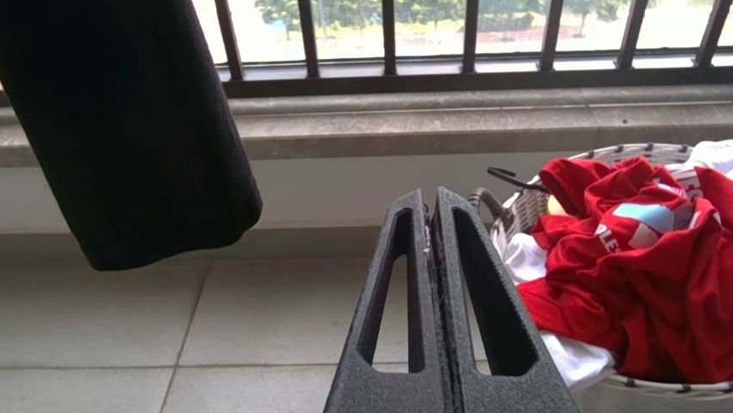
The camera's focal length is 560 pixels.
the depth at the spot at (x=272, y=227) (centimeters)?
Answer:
About 101.7 centimeters.
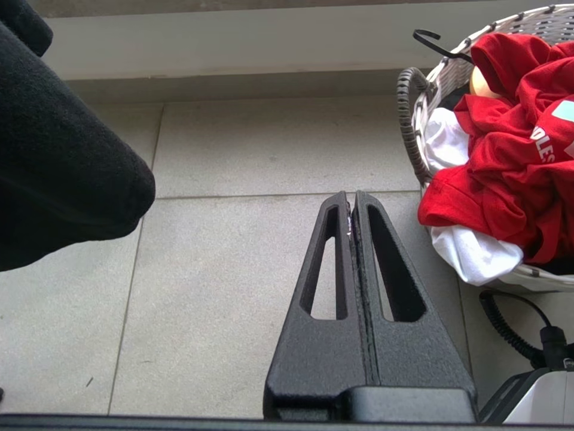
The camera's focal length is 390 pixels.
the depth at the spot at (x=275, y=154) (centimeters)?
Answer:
About 81.4 centimeters.
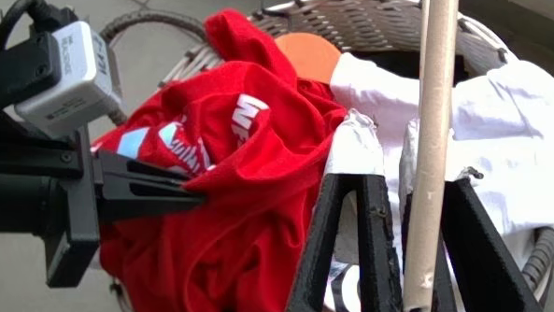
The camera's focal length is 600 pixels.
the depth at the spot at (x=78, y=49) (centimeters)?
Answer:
About 27.8 centimeters.
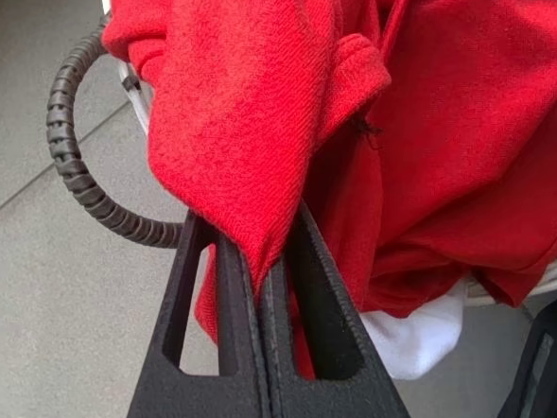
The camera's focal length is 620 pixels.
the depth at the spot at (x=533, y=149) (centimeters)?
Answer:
About 23.5 centimeters.
